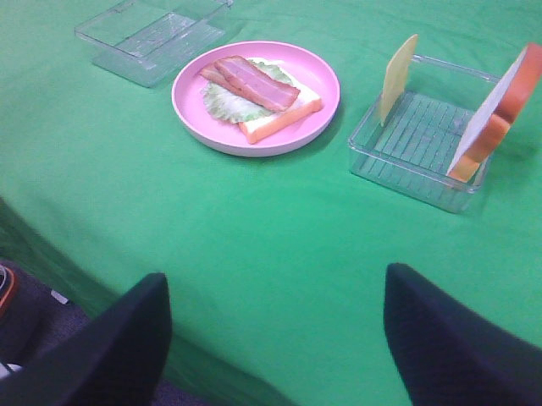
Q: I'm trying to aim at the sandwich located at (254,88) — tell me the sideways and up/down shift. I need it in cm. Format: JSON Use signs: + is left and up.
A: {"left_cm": 1.1, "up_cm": 0.3}
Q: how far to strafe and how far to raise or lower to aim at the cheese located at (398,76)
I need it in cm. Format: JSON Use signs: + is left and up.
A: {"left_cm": -16.0, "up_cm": 1.6}
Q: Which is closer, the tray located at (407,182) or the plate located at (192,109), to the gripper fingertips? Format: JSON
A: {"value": "tray"}
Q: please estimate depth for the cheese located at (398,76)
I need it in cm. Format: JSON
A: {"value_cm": 50.6}
